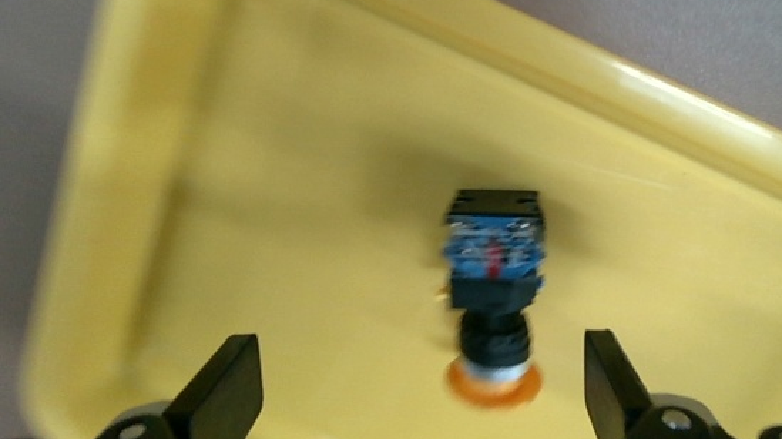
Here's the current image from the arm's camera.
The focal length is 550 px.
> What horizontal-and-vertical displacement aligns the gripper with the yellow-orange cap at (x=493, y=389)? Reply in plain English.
The in-plane displacement between the gripper axis and the yellow-orange cap at (x=493, y=389) amounts to 0.024 metres to the right and 0.040 metres down.
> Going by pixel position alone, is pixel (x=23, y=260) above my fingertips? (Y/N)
Y.
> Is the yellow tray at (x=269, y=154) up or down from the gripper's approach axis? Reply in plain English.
In gripper coordinates, the vertical direction toward the yellow tray at (x=269, y=154) is up.
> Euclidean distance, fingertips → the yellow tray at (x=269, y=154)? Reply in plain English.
The gap from the gripper tips to the yellow tray at (x=269, y=154) is around 0.108 metres.
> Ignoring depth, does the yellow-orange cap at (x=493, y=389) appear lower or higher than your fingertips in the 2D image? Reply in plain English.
In the 2D image, the yellow-orange cap at (x=493, y=389) appears lower than the fingertips.
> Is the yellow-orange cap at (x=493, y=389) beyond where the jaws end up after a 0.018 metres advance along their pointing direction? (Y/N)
Y.
